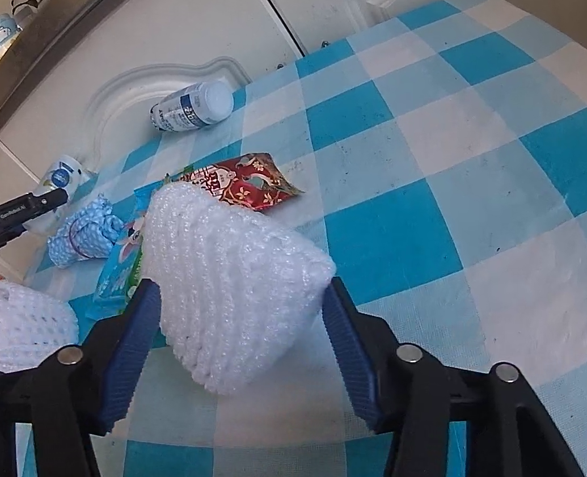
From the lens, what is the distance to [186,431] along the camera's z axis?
0.140m

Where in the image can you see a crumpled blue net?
(84, 234)

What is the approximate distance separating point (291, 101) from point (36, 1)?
89.4 centimetres

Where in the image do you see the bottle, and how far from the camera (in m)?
(62, 176), 0.370 m

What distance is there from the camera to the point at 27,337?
17.5 cm

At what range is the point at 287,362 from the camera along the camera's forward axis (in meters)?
0.143

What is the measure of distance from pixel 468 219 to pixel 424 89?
10.9 centimetres

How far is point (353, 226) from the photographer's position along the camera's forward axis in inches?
6.73

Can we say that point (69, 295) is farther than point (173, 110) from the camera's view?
No

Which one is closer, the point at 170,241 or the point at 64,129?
the point at 170,241

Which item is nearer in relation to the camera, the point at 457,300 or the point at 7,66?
the point at 457,300

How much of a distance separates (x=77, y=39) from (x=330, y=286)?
0.362m

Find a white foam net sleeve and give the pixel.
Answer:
(237, 275)

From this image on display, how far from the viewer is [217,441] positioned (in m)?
0.131

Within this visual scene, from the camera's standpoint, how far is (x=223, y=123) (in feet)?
1.004

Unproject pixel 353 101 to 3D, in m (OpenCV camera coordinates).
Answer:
(0.044, -0.096, 0.233)

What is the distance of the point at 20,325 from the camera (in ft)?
0.568

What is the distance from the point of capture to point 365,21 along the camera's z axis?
29.7 cm

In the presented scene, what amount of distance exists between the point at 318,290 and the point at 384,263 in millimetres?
49

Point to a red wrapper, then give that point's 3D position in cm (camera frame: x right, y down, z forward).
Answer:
[248, 180], at (-2.7, -3.4, 20.2)

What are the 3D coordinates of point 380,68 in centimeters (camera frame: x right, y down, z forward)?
(7.1, -12.8, 24.1)
